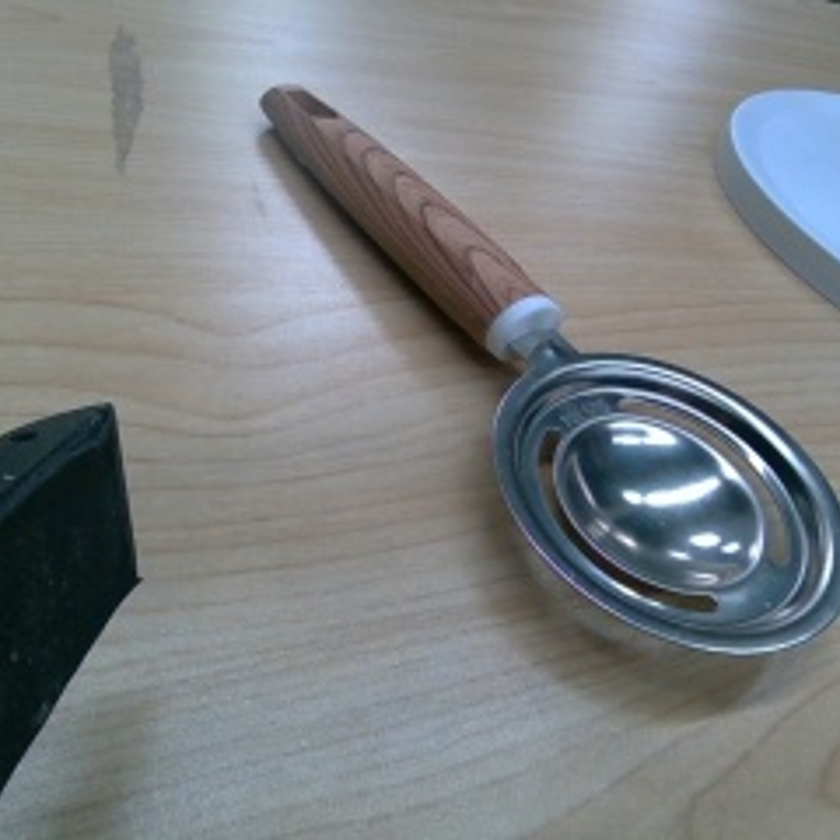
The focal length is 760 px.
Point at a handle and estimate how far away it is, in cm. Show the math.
Position in the image: (446, 253)
Endpoints: (379, 241), (431, 189)
Apparent size = √((431 − 379)² + (241 − 189)²) = 74 px
Physical size ≈ 1.8 cm
Distance = focal length × physical size ÷ apparent size = 760 × 1.8 ÷ 74 = 18.5 cm
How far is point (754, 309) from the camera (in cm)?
22.7
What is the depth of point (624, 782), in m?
0.120
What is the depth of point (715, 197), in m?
0.274
